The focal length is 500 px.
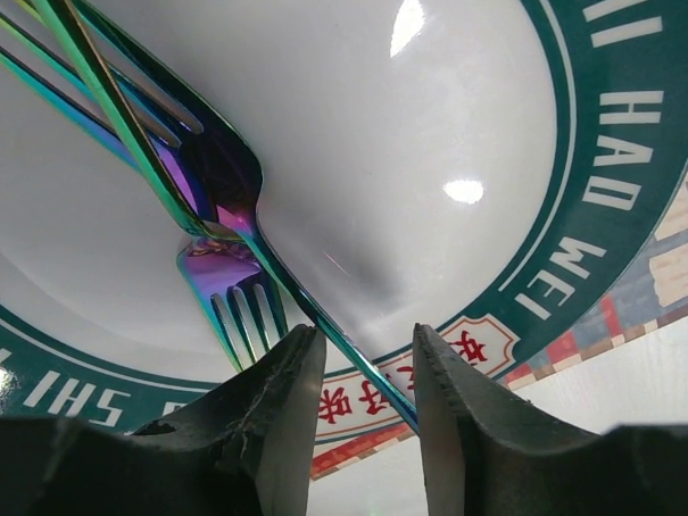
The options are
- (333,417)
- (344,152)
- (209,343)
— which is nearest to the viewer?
(344,152)

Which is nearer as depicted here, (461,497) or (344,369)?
(461,497)

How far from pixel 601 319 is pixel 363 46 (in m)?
0.15

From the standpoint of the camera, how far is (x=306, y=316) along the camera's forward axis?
153mm

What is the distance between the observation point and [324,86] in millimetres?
104

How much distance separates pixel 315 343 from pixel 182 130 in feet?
0.20

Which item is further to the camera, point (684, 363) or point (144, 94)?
point (684, 363)

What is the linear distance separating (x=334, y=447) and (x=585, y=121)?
174 mm

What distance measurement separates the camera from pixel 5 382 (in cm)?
14.2

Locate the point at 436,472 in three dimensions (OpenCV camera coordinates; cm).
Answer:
(1.7, 4.0, 9.0)

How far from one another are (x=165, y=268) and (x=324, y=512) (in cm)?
25.0

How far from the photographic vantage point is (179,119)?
10.2cm

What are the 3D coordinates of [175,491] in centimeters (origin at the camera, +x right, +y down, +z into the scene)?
(-1.6, 2.2, 4.8)

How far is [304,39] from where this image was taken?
9.6cm

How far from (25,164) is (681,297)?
220mm

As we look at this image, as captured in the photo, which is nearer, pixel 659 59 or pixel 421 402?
pixel 659 59

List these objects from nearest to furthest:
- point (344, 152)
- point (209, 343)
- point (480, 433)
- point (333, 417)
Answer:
point (480, 433)
point (344, 152)
point (209, 343)
point (333, 417)

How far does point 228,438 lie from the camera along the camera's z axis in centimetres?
6.3

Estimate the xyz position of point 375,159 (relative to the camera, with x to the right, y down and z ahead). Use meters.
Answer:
(0.008, -0.023, 0.119)

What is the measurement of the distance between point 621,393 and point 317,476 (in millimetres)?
166

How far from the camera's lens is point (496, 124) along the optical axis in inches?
4.50

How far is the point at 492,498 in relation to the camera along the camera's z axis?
53 millimetres

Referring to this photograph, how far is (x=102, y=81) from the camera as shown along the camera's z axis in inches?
3.55
